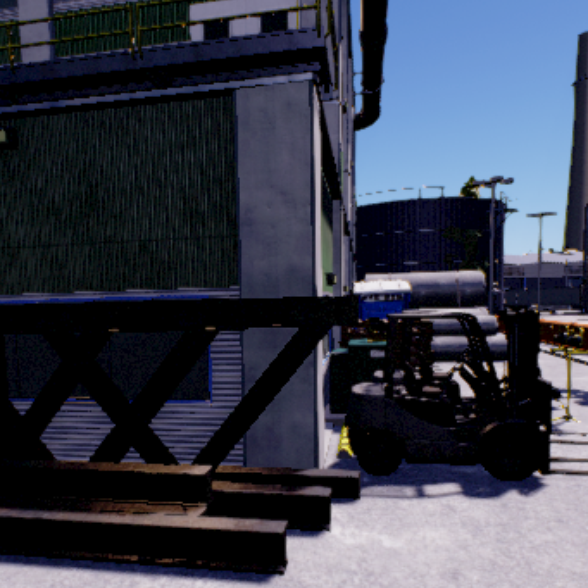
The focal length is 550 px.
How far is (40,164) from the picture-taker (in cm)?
772

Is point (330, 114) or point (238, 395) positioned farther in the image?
point (330, 114)

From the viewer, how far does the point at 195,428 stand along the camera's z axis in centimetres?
739

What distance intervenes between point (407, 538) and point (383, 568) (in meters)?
0.72

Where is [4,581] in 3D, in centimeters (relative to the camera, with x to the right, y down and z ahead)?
(-259, 257, 444)

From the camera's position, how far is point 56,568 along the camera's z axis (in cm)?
471

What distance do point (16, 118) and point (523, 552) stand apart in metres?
8.19

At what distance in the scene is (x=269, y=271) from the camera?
709cm

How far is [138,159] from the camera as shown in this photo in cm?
755

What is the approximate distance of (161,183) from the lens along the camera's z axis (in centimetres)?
750

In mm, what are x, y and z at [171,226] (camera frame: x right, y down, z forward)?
(-1675, -860, 7478)

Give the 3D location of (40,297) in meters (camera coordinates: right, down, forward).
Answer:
(-3.66, 0.08, 7.70)

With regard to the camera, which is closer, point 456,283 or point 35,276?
point 35,276

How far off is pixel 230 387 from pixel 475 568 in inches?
147

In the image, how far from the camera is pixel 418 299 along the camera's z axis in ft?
90.8

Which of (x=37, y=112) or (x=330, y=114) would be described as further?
(x=330, y=114)

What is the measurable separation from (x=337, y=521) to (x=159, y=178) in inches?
194

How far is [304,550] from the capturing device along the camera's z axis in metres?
5.13

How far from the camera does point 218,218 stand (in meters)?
7.40

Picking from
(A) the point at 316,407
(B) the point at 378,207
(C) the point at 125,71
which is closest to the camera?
(A) the point at 316,407

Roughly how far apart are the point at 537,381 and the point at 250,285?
158 inches

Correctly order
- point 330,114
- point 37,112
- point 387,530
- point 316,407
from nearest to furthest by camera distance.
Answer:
point 387,530
point 316,407
point 37,112
point 330,114

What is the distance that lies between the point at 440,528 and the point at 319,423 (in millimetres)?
2113
